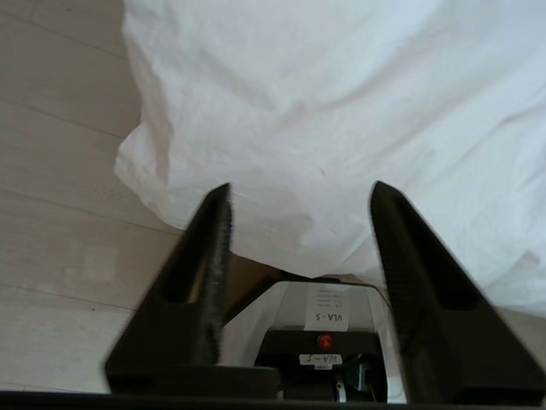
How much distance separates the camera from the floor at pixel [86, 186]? The depth is 0.876 m.
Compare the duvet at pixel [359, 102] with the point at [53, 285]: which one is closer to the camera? The duvet at pixel [359, 102] is nearer the lens.
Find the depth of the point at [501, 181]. That's 0.484 m.
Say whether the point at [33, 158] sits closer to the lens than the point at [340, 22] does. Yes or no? No
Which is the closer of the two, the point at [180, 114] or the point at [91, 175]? Should be the point at [180, 114].
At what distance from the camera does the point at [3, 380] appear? About 0.811 m.
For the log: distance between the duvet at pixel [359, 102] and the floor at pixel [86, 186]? 0.721 m
